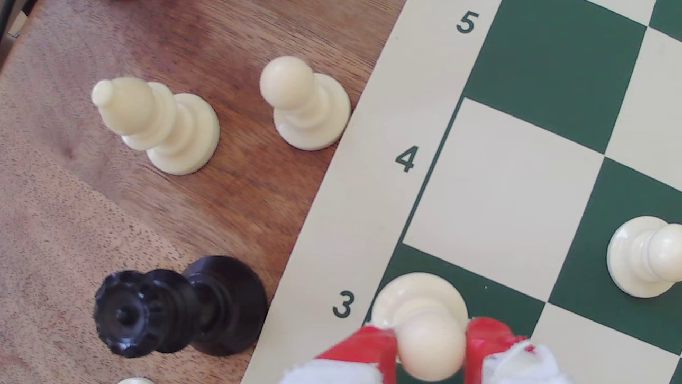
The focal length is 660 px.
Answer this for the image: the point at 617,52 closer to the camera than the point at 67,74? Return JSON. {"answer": true}
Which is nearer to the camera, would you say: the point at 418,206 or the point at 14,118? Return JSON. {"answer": "point at 418,206"}
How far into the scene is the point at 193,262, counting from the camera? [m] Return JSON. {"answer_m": 0.154}
